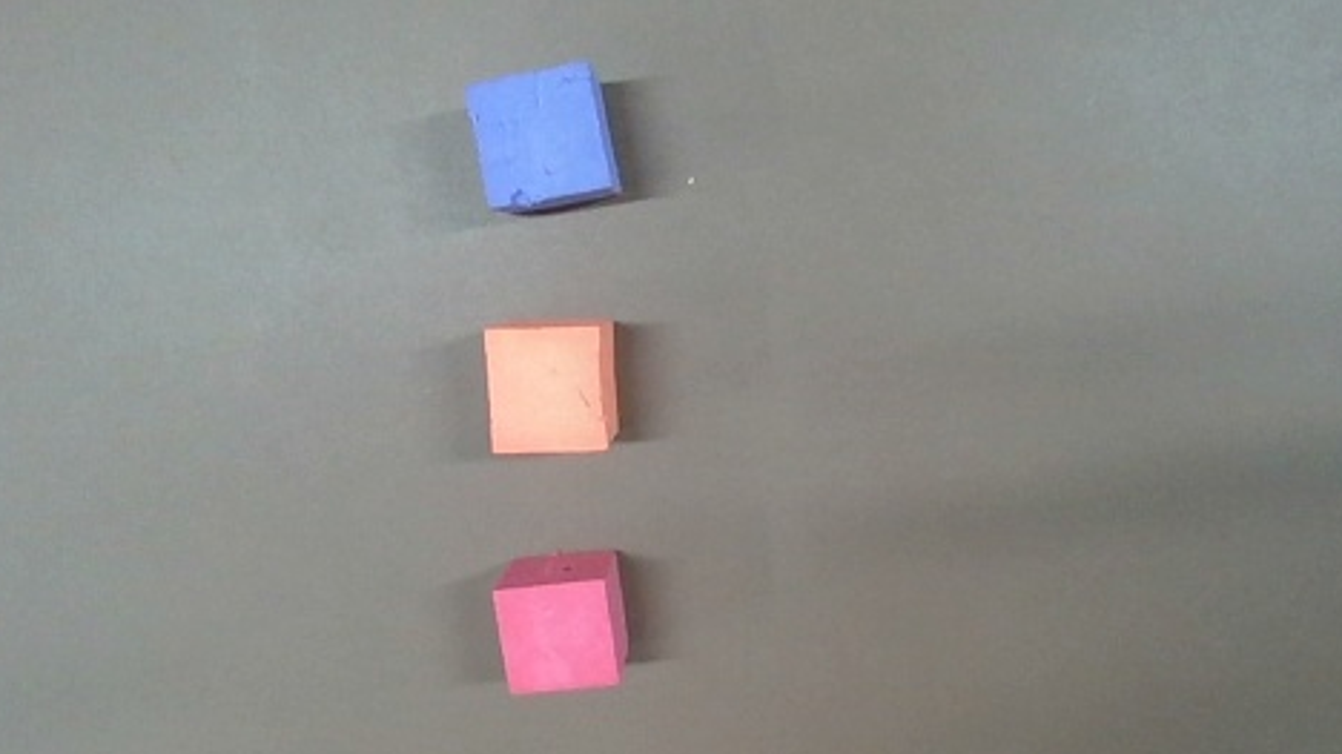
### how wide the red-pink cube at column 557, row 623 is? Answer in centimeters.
~6.8 cm

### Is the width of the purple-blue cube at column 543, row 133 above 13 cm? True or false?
False

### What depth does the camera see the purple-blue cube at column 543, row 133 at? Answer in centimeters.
~53.2 cm

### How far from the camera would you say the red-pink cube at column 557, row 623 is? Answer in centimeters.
~58.8 cm

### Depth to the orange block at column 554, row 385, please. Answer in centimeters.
~55.7 cm

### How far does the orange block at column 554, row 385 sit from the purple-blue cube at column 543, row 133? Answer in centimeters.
~12.1 cm

